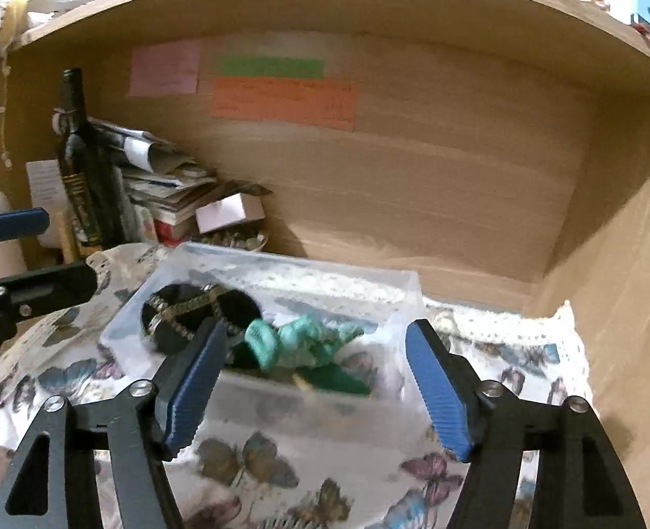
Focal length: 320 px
<question>From where this photo was taken, how far away is the bin at (313, 397)?</question>
<answer>~7.6 inches</answer>
<question>Which lies at the greater depth: the point at (457, 465) or the point at (77, 52)?</question>
<answer>The point at (77, 52)</answer>
<question>How far does the camera sit from the point at (169, 77)?</question>
<answer>~15.2 inches</answer>
